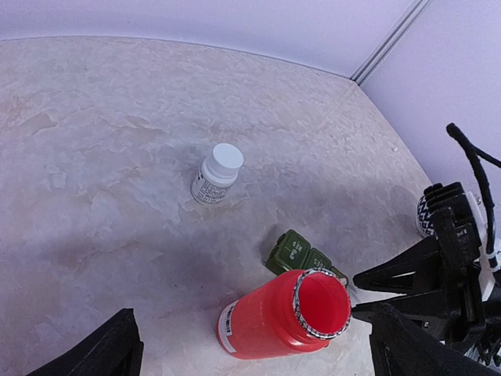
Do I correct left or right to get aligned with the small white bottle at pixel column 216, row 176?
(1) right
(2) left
(2) left
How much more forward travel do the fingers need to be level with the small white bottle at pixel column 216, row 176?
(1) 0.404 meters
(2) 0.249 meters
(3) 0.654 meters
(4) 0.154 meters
(4) 0.154 meters
